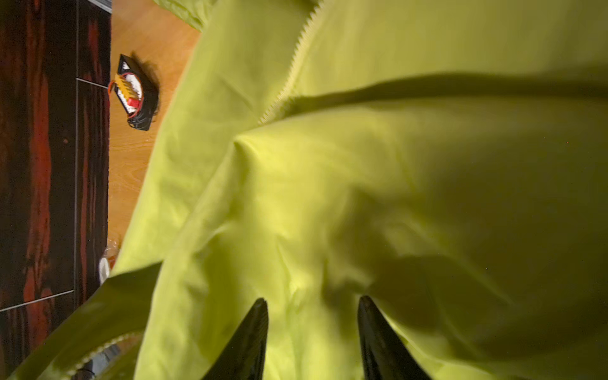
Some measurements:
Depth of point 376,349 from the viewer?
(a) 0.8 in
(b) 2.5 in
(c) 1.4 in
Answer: b
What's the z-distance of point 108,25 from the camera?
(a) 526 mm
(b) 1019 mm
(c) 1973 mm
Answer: a
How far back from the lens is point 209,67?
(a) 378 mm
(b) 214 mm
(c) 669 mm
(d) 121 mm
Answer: d
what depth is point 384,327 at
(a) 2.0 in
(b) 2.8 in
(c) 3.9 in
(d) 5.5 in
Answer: b
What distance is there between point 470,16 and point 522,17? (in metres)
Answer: 0.015 m.
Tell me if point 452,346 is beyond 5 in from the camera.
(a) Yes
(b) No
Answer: b
